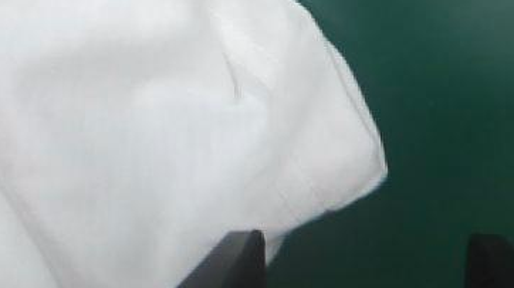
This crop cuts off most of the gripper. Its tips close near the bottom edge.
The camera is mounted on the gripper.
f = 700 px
(1) Along the gripper's pointing direction, would the T-shirt near (74, 74) lie beyond a 90 mm advance? (yes/no)
Solution: No.
(2) L/R offset to the T-shirt near (74, 74) from the tips? (in millimetres)
Solution: Close to 66 mm left.
(3) wrist camera vertical offset from the gripper's centerline to the T-shirt near (74, 74)
(in millimetres)
Solution: Offset is 22 mm up.
